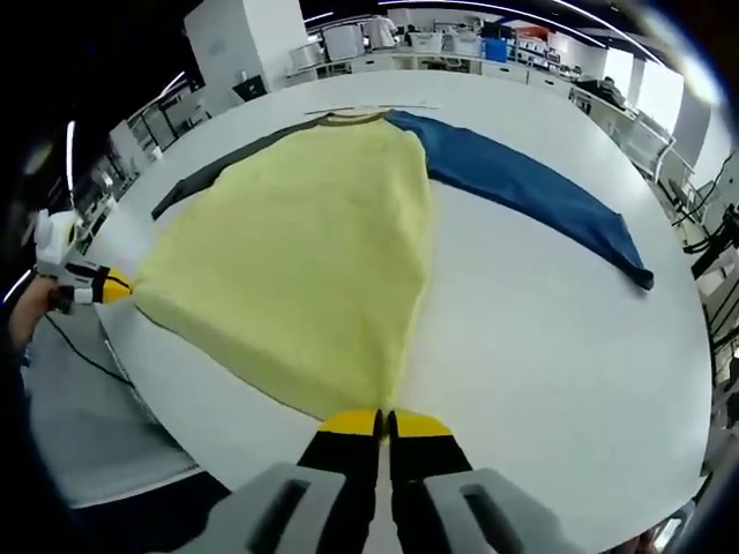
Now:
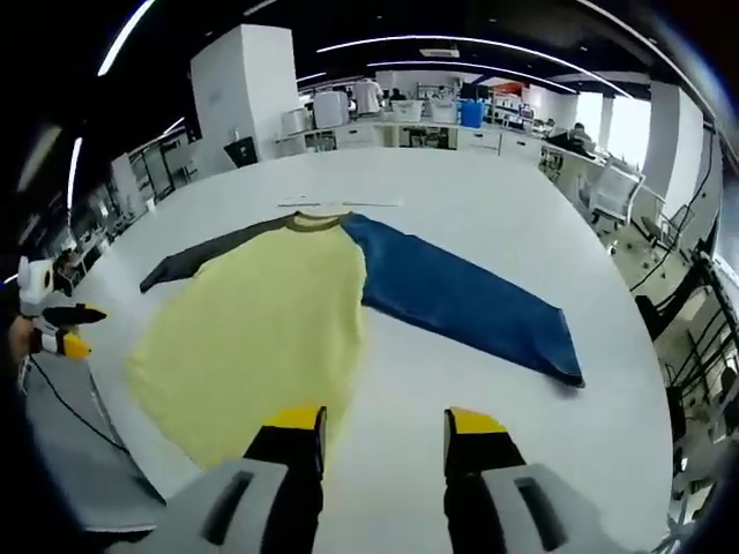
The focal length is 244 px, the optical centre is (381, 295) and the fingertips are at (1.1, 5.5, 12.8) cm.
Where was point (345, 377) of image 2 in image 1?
[418, 252]
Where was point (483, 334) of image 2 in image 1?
[554, 216]
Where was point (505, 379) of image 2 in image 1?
[583, 265]
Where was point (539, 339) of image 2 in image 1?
[607, 233]
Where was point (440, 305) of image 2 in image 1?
[509, 184]
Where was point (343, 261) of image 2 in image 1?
[397, 143]
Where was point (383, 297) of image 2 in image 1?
[448, 172]
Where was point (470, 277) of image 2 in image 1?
[531, 168]
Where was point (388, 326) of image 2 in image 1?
[456, 198]
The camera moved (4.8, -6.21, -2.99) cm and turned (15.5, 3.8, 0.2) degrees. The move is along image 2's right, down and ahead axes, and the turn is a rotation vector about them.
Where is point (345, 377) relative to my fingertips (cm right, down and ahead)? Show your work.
In image 1: (418, 252)
Lens distortion: too large to triangulate
Estimated depth ≈ 20.6 cm
Right of the camera ≈ -3.2 cm
Down from the camera ≈ 7.3 cm
From the fingertips = (right, down, depth) - fingertips = (-3.2, 7.3, 20.6) - (1.1, 5.5, 12.8) = (-4.3, 1.8, 7.8) cm
Between the fingers? no
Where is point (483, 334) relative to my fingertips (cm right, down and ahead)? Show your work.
In image 1: (554, 216)
Lens distortion: too large to triangulate
Estimated depth ≈ 22.8 cm
Right of the camera ≈ 10.2 cm
Down from the camera ≈ 3.9 cm
From the fingertips = (right, down, depth) - fingertips = (10.2, 3.9, 22.8) - (1.1, 5.5, 12.8) = (9.1, -1.6, 10.0) cm
Between the fingers? no
